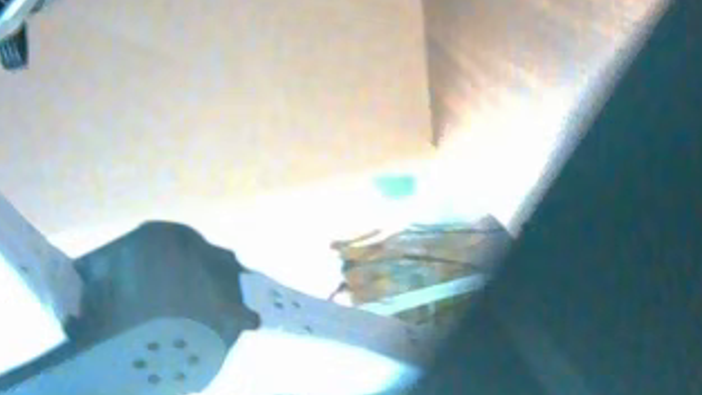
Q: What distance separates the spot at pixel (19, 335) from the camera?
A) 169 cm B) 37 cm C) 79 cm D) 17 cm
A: B
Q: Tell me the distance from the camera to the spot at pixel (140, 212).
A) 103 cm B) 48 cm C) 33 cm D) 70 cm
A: A
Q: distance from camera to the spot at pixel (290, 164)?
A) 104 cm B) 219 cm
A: A
